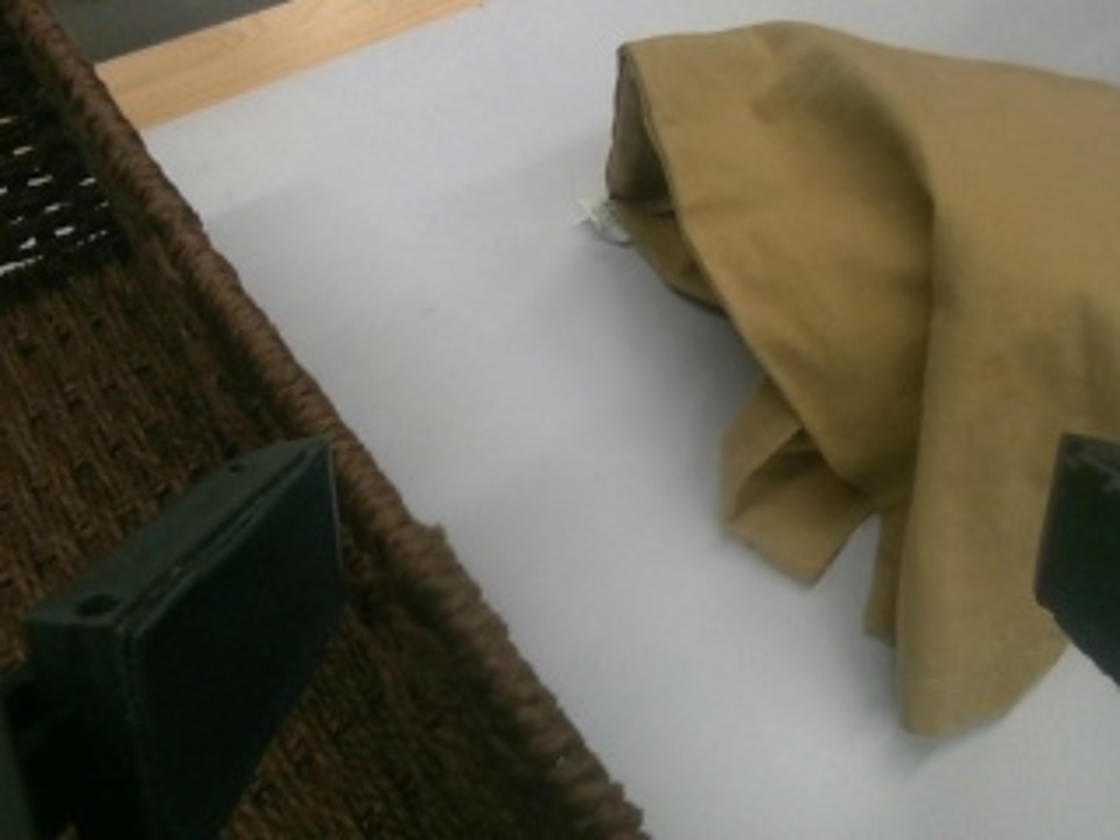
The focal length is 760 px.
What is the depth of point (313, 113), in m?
0.355
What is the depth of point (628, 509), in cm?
25.4
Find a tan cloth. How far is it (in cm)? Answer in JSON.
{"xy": [988, 299], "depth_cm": 18.9}
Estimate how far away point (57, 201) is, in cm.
26.2
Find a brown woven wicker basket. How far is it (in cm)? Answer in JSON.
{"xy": [82, 362], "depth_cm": 25.9}
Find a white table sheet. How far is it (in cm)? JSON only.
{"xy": [533, 383], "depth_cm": 28.0}
